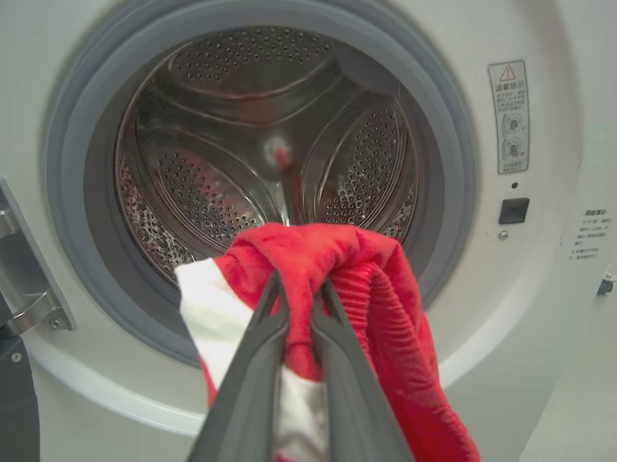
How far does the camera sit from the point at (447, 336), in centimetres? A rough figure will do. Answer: 31 cm
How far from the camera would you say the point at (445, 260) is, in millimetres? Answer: 272 mm
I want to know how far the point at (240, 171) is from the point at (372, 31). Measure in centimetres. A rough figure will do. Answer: 39 cm
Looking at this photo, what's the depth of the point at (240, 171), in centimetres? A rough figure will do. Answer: 57 cm
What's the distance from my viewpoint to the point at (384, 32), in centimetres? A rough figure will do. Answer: 21 cm
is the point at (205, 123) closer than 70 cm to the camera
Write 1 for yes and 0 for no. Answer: 1
